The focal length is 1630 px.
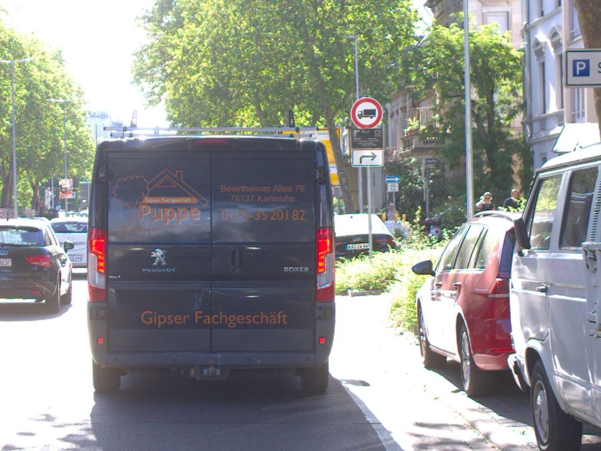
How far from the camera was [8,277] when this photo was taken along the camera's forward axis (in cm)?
2396

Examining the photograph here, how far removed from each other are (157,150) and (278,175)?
97 centimetres

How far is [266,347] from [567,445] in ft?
12.1

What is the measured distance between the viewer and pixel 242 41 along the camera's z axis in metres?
67.0

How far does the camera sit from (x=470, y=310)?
13.2m

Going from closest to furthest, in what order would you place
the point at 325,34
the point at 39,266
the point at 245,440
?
the point at 245,440 < the point at 39,266 < the point at 325,34

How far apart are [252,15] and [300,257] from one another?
55306mm

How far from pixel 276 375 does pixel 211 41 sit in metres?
55.7

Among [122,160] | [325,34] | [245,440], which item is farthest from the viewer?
[325,34]

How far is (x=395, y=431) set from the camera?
11523 millimetres

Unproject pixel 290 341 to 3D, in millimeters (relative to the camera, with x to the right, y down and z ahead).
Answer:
(-82, 905, 12752)

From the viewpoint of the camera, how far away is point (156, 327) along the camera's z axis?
1269cm

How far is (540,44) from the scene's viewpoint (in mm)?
68351

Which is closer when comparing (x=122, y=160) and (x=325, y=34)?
(x=122, y=160)

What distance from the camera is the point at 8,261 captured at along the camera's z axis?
23942mm

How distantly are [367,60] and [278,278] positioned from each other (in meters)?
54.6

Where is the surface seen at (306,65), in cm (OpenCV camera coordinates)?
(23, -651, 6665)

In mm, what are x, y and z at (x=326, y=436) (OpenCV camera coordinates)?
(178, 1455, 11317)

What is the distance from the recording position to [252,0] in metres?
66.7

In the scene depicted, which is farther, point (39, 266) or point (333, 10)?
point (333, 10)

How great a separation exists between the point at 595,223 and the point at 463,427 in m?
3.41

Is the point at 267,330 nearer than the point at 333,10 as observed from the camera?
Yes

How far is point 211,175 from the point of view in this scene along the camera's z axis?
12.7m
